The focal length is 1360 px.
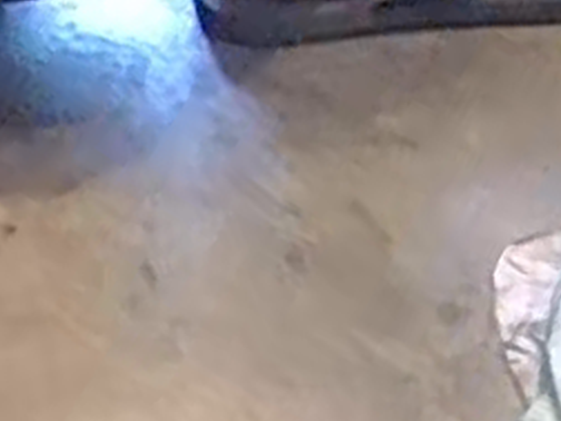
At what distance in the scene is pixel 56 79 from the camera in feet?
2.235

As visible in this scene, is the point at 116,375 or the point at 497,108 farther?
the point at 497,108

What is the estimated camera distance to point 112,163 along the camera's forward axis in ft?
2.104

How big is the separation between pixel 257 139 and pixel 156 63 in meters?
0.074

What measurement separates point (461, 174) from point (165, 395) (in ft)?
0.536

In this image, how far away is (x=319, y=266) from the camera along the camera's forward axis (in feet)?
1.929

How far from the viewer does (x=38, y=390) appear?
553 millimetres

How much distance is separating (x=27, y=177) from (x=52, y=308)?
0.256 ft

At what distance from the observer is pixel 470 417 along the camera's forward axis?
51.9 centimetres

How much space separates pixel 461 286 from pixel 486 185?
5.9 centimetres

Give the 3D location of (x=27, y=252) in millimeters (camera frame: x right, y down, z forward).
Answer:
(-105, 18, 600)

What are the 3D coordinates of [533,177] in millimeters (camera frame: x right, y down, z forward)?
(112, -15, 602)

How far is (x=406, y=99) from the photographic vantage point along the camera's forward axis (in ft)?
2.088

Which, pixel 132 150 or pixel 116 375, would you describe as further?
pixel 132 150

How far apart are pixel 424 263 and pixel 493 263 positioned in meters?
0.031

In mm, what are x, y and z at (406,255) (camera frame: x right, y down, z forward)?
(53, 19, 581)

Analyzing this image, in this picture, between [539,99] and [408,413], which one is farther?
[539,99]

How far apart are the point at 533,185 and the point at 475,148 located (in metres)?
0.033

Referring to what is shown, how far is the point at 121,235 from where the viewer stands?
23.93 inches

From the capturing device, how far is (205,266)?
0.596 metres

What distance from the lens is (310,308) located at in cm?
57.6
